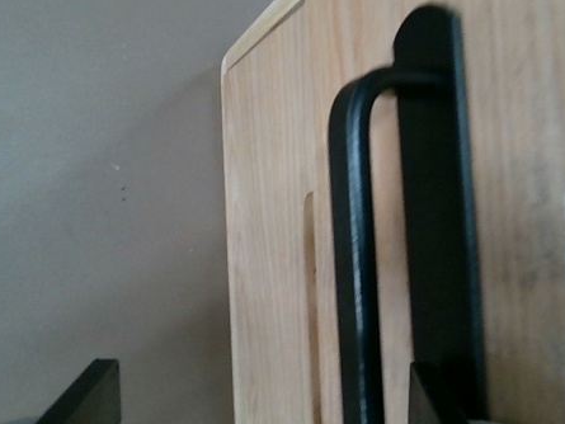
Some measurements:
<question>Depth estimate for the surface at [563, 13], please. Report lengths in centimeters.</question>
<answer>10.1 centimeters.</answer>
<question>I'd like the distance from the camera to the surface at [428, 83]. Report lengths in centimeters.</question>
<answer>13.3 centimeters.</answer>
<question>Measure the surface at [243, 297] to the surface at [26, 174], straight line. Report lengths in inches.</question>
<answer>6.3 inches.</answer>
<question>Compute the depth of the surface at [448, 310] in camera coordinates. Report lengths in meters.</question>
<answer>0.135 meters.</answer>
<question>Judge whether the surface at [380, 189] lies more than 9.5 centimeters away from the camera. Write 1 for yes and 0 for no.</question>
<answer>1</answer>
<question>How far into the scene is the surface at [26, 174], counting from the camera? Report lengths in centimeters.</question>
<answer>31.7 centimeters.</answer>
